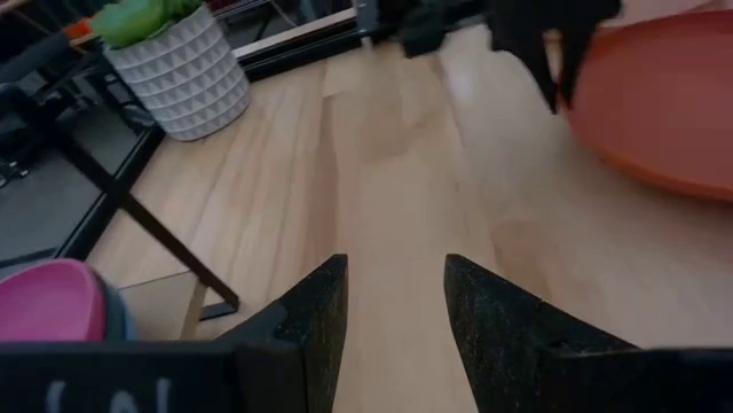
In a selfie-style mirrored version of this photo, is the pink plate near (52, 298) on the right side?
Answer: yes
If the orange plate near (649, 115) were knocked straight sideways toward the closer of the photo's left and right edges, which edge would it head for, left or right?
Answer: right
